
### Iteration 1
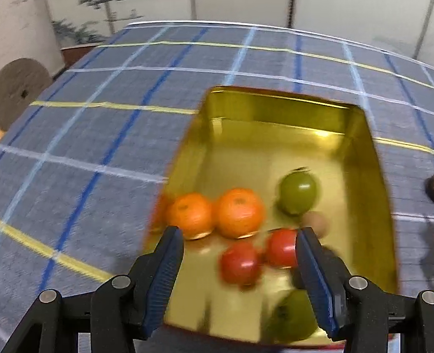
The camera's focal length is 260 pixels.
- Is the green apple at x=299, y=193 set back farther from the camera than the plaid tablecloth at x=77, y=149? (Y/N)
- N
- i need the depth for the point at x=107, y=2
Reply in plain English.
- The distance between the lens and the point at x=107, y=2 is 104.5 cm.

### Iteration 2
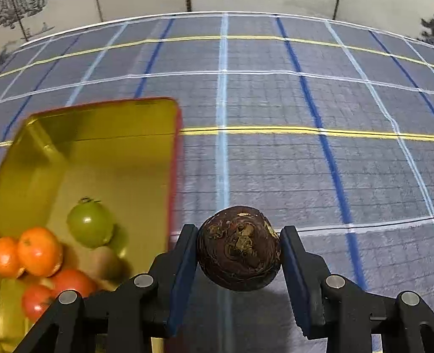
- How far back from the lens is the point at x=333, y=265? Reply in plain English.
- Along the camera's viewing axis, the point at x=333, y=265 is 17.3 cm out.
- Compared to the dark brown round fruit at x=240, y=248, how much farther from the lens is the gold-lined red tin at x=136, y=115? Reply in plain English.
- Behind the dark brown round fruit at x=240, y=248, at a greater camera distance, sits the gold-lined red tin at x=136, y=115, by 13.4 cm.

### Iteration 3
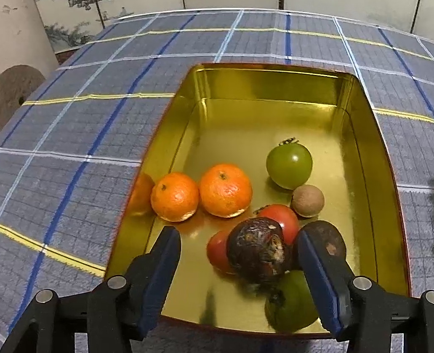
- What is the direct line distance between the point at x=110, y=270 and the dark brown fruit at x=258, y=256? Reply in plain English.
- Taking depth into account, the point at x=110, y=270 and the dark brown fruit at x=258, y=256 are 8.6 cm apart.
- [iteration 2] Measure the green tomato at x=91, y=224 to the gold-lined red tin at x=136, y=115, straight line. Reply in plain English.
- The distance from the green tomato at x=91, y=224 to the gold-lined red tin at x=136, y=115 is 11.0 cm.
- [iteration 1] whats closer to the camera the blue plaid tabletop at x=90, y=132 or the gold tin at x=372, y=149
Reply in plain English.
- Between the gold tin at x=372, y=149 and the blue plaid tabletop at x=90, y=132, the nearer to the camera turns out to be the gold tin.
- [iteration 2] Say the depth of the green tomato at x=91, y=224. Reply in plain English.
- Seen from the camera, the green tomato at x=91, y=224 lies at a depth of 16.9 cm.
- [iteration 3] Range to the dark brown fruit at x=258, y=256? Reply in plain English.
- Looking through the camera, the dark brown fruit at x=258, y=256 is about 13.1 cm away.
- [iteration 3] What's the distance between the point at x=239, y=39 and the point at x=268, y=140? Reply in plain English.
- Measured in 3D, the distance from the point at x=239, y=39 to the point at x=268, y=140 is 24.6 cm.
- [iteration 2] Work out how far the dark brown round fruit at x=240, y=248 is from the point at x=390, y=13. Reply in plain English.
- distance from the dark brown round fruit at x=240, y=248 to the point at x=390, y=13 is roughly 94.4 cm
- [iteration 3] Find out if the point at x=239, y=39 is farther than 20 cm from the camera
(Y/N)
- Y
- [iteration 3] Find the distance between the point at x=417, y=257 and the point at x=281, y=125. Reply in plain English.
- The distance of the point at x=417, y=257 from the point at x=281, y=125 is about 18.2 cm.
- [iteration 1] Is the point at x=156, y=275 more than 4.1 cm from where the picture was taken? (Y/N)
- Y
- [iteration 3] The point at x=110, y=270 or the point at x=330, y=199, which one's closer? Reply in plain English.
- Depth-wise, of the point at x=330, y=199 and the point at x=110, y=270, the nearer is the point at x=110, y=270.
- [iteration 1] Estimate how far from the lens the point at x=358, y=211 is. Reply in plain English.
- Relative to the camera, the point at x=358, y=211 sits at a depth of 22.0 cm.
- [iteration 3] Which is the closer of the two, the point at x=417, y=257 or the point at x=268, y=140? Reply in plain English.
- Between the point at x=268, y=140 and the point at x=417, y=257, the nearer to the camera turns out to be the point at x=417, y=257.
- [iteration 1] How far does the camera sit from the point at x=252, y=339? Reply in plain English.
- The range from the camera to the point at x=252, y=339 is 16.1 cm.
